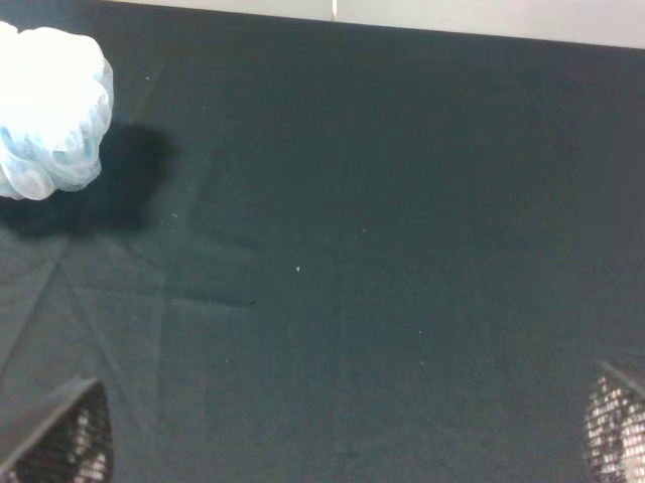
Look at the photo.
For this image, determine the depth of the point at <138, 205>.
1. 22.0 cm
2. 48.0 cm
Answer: 2.
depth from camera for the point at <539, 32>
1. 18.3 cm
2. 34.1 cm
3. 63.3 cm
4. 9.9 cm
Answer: 3.
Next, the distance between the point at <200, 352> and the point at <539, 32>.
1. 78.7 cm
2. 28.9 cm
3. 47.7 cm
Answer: 3.
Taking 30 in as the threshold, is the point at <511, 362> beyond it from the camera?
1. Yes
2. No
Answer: 2.
